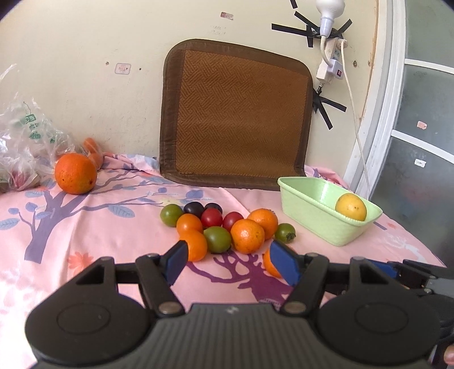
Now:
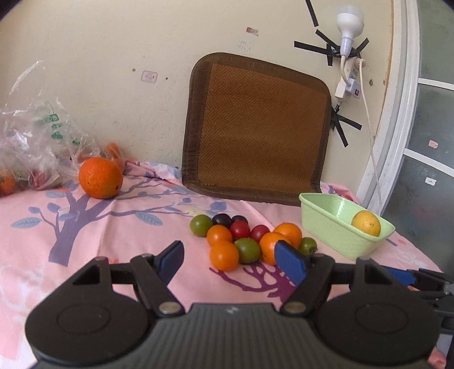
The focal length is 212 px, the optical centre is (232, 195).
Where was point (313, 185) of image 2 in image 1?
[297, 169]
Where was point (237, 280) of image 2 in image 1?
[206, 271]
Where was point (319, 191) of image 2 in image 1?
[303, 174]
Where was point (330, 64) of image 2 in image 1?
[310, 45]
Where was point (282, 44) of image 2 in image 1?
[259, 28]
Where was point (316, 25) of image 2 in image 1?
[295, 6]
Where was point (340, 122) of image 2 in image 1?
[323, 104]
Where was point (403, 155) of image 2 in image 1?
[391, 137]
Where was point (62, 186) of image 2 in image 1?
[40, 185]
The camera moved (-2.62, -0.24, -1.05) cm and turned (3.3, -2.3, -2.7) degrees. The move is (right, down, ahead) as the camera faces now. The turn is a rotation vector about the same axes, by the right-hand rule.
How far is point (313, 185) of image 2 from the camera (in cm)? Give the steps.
In image 1: (297, 169)
Lens distortion: too large to triangulate
Depth by eye ~ 58.6 cm
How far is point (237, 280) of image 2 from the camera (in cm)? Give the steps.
In image 1: (206, 271)
Lens distortion: too large to triangulate
Depth by eye ~ 20.2 cm
